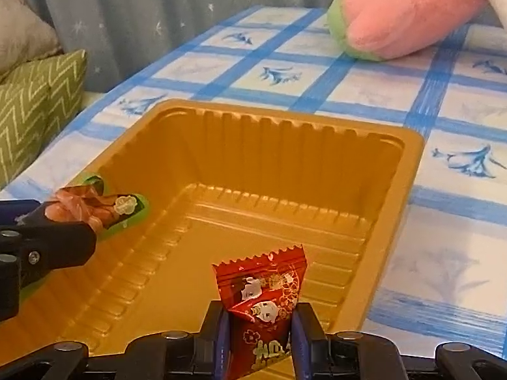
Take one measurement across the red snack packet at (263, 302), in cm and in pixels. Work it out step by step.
Physical size: about 3.2 cm
Edge pixels: (258, 255), (271, 361)
Size in pixels = sqrt((271 - 258)^2 + (361 - 255)^2) = 107 px
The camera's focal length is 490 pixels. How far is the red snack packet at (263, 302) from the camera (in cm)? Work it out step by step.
Depth = focal length * physical size / size in pixels = 490 * 3.2 / 107 = 14.7 cm
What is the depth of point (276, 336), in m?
0.136
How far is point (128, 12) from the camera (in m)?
1.017
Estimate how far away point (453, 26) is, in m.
0.511
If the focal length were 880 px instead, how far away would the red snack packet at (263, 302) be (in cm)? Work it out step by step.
Depth = focal length * physical size / size in pixels = 880 * 3.2 / 107 = 26.3 cm
